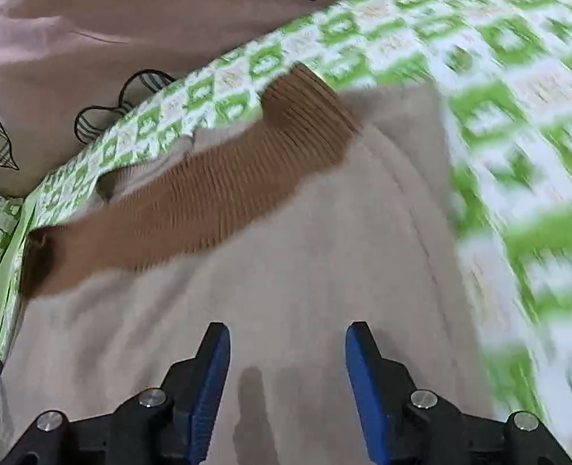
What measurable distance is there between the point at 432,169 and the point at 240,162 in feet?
0.371

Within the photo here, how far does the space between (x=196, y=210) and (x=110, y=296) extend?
8.5 centimetres

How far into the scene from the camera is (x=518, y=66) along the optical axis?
0.154 meters

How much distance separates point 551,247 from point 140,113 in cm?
41.8

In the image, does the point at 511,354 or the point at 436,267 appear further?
the point at 436,267

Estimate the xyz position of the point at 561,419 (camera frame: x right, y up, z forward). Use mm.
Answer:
(87, -58, 75)

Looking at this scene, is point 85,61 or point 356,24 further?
point 85,61

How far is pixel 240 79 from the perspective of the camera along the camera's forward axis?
1.036 feet

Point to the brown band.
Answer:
(198, 207)

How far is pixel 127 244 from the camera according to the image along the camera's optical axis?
0.235 metres

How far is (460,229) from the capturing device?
138 mm

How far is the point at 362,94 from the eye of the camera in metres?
0.198

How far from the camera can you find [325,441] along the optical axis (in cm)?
11.5

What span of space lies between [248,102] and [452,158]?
0.198 metres

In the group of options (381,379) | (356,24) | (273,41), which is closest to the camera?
(381,379)

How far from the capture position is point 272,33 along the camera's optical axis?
0.325 meters

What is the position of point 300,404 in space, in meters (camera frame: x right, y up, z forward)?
(0.006, -0.066, 0.126)

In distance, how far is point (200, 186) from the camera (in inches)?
8.72
